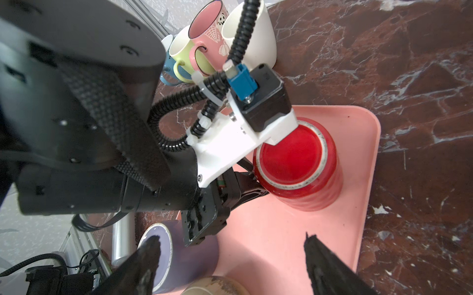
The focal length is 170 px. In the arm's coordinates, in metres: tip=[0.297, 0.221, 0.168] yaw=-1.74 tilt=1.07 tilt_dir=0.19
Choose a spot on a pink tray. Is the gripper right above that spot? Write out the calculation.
Pink tray: pixel (261, 238)
Spot straight below the gripper: (296, 243)
Gap right in the picture ≈ -0.045 m
Gap up in the picture ≈ 0.008 m
Picture right, in the arm's axes = (cos(yaw), sin(yaw)) = (cos(-1.74), sin(-1.74)) = (-0.168, -0.986)
Picture up, in the arm's axes = (-sin(yaw), cos(yaw)) = (0.986, -0.168)
Move = gap right × picture right + gap up × picture up = -0.045 × (-0.168, -0.986) + 0.008 × (0.986, -0.168) = (0.015, 0.043) m
New position = tip + move = (0.297, 0.221) + (0.015, 0.043) = (0.312, 0.264) m
Length of the move = √(0.015² + 0.043²) = 0.046 m
Lined up (within 0.02 m)? 0.046 ≥ 0.02, so no
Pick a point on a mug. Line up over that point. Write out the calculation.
Mug: pixel (217, 54)
Spot straight below the gripper: (296, 243)
Gap right in the picture ≈ -0.076 m
Gap up in the picture ≈ 0.322 m
Picture right, in the arm's axes = (cos(yaw), sin(yaw)) = (cos(-1.74), sin(-1.74)) = (-0.168, -0.986)
Picture up, in the arm's axes = (-sin(yaw), cos(yaw)) = (0.986, -0.168)
Move = gap right × picture right + gap up × picture up = -0.076 × (-0.168, -0.986) + 0.322 × (0.986, -0.168) = (0.330, 0.021) m
New position = tip + move = (0.297, 0.221) + (0.330, 0.021) = (0.627, 0.242) m
Length of the move = √(0.330² + 0.021²) = 0.331 m
Lined up already (within 0.02 m)? 0.331 ≥ 0.02, so no
